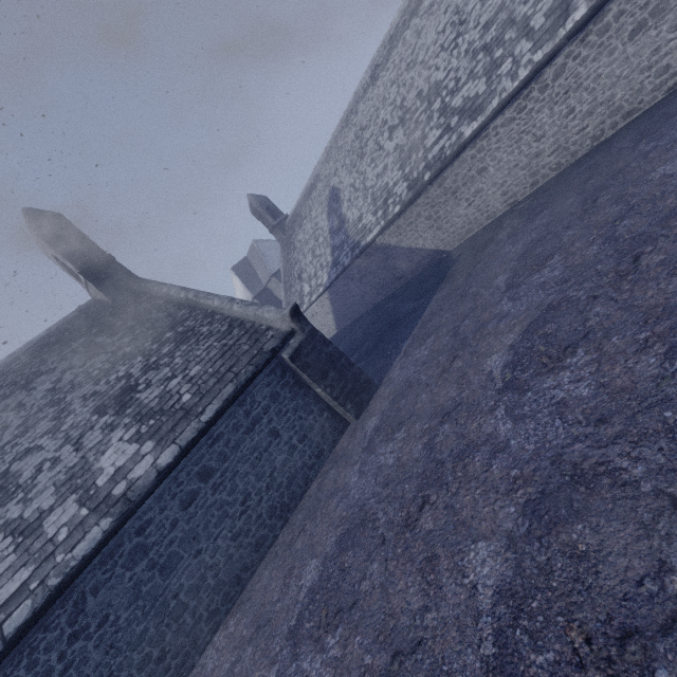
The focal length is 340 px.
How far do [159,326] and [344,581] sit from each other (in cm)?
894

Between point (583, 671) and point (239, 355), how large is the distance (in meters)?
7.91

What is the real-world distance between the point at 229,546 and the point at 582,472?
6726 millimetres

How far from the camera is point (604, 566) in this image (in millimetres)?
2619

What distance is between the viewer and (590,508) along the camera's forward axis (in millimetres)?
2994

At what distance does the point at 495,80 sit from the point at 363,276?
10422 mm

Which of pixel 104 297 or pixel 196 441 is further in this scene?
pixel 104 297

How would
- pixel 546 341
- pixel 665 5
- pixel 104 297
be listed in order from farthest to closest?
1. pixel 104 297
2. pixel 665 5
3. pixel 546 341

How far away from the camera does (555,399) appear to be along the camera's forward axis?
420cm

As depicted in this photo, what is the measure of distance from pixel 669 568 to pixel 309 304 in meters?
22.4

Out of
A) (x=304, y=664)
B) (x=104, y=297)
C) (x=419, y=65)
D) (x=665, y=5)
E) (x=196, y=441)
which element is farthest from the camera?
(x=419, y=65)

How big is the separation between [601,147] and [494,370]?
8.56 metres

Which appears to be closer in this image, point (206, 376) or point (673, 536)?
point (673, 536)

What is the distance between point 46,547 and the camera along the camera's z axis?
6215mm

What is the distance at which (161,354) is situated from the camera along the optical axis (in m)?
9.51

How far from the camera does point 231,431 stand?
7.76m

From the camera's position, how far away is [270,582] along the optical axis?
636 cm

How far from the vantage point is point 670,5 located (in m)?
7.70

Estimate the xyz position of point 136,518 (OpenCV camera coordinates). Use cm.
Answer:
(-390, 349, 655)

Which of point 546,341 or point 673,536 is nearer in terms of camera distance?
point 673,536

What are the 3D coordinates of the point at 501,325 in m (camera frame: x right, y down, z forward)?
(3.19, -0.26, 6.61)

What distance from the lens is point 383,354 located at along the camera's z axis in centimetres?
1142

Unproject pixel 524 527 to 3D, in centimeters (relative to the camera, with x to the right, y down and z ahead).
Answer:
(183, 186, 334)
